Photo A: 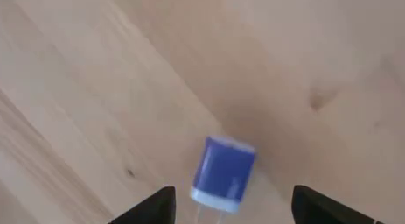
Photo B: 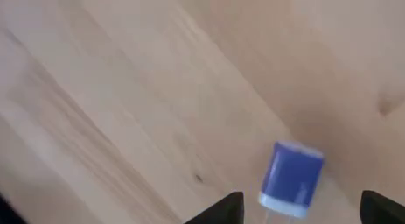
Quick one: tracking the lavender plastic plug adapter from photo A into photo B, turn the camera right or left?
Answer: right
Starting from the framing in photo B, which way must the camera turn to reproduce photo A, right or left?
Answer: right
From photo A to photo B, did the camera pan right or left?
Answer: left
